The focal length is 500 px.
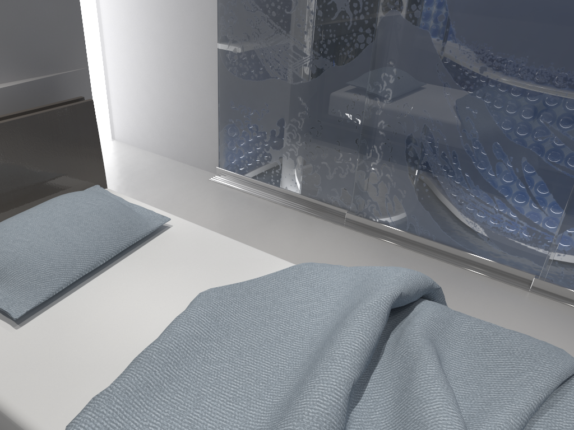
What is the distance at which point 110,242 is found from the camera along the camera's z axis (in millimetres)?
1780

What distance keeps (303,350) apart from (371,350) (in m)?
0.21

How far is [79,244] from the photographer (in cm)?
170

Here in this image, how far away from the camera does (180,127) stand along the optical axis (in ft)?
11.6

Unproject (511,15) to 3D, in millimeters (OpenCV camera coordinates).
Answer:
(968, -861, 2143)

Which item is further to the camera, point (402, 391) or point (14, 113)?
point (14, 113)

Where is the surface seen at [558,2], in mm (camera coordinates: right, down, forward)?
(1113, -872, 2037)

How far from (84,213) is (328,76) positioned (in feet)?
5.06

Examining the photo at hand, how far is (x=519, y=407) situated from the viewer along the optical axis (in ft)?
3.95

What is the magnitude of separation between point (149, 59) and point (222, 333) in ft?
8.42

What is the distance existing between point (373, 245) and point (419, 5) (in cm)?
126

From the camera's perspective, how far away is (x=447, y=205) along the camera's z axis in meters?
2.63

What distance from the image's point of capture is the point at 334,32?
2.63m

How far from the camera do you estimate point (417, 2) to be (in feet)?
7.63

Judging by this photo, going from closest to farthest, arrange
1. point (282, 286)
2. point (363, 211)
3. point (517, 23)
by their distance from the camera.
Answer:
1. point (282, 286)
2. point (517, 23)
3. point (363, 211)

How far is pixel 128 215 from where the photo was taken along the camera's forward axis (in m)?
1.91

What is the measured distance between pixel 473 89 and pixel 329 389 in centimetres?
173

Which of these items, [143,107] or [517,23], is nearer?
[517,23]

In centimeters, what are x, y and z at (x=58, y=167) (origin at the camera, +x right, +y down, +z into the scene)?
(-97, -20, 211)

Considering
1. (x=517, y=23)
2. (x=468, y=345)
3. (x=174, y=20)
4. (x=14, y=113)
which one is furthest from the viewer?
(x=174, y=20)

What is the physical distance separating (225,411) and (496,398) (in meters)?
0.68

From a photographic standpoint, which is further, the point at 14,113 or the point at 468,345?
the point at 14,113

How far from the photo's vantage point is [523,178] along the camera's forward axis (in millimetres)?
2377
